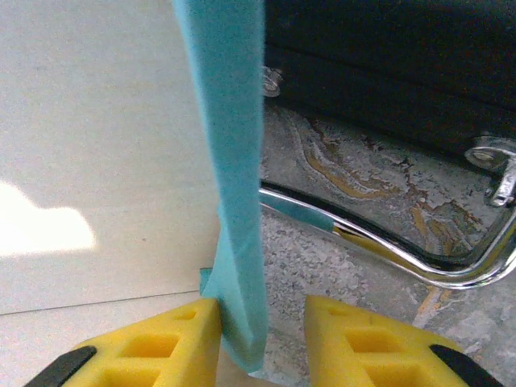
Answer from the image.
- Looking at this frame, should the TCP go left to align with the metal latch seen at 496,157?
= Nope
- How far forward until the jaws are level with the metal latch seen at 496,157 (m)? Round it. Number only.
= 0.01
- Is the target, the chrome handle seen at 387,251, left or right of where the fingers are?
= right
